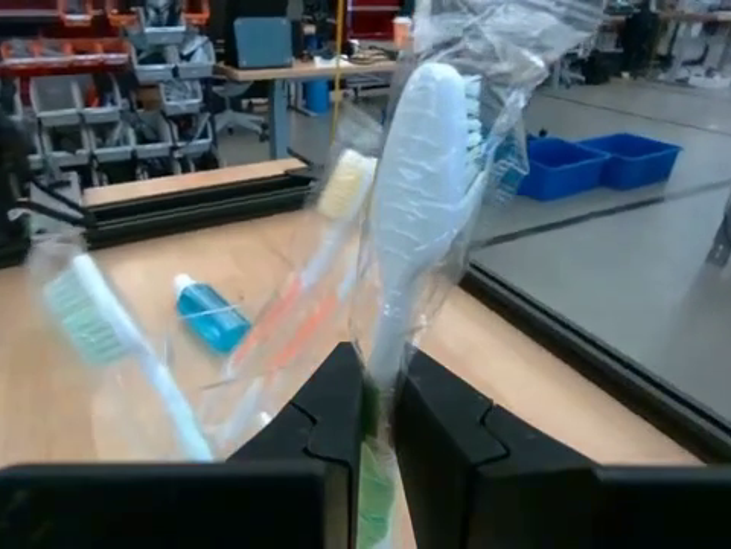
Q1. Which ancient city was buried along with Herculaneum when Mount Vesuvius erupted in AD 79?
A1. Pompeii

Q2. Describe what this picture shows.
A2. A black gripper holds a toothbrush in clear wrapping above a light wooden surface with more wrapped toothbrushes and a small blue bottle, in a workshop-like room.

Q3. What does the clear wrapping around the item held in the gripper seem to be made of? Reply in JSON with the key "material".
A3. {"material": "plastic"}

Q4. Is the gap between the camera and the spot at pixel (x=157, y=99) smaller than 0.8 meters? (Y/N)
A4. N

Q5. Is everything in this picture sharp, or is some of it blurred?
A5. Some of it is blurred, including the wrapped toothbrush on the left.

Q6. Camera distance of the spot at pixel (x=529, y=328)? Give it in m.
A6. 0.377 meters

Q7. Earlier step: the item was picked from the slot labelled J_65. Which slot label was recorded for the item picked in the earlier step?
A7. The recorded slot label was J_65.

